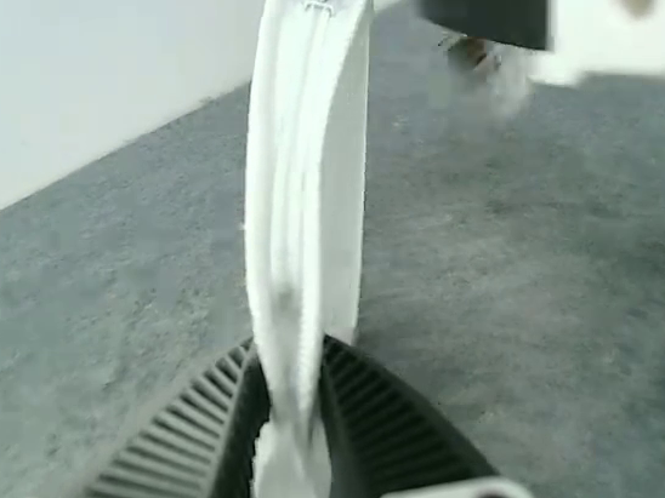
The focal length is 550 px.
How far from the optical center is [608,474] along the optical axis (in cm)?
23.1

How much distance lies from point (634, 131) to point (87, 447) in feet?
1.16

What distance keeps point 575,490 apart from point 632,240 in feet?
0.44

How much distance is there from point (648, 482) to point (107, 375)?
0.27 metres

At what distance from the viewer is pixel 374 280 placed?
0.30m

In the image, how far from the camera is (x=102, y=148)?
0.46m

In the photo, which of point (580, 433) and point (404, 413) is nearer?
point (404, 413)

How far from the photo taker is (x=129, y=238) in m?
0.36

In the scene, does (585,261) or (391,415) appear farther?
(585,261)

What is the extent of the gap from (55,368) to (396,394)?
0.28 metres

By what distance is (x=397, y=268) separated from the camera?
1.003ft

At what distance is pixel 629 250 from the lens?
28.6 cm

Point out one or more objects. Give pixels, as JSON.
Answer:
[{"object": "zip", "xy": [291, 201]}]

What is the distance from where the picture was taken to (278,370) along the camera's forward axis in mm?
113

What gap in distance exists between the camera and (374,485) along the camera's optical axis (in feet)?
0.26

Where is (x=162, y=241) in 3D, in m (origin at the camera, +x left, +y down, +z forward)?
(0.110, -0.005, 0.354)

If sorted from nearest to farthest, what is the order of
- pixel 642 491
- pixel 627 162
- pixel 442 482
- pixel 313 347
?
pixel 442 482 → pixel 313 347 → pixel 642 491 → pixel 627 162

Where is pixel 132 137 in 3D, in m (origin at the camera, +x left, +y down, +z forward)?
(0.169, -0.095, 0.465)
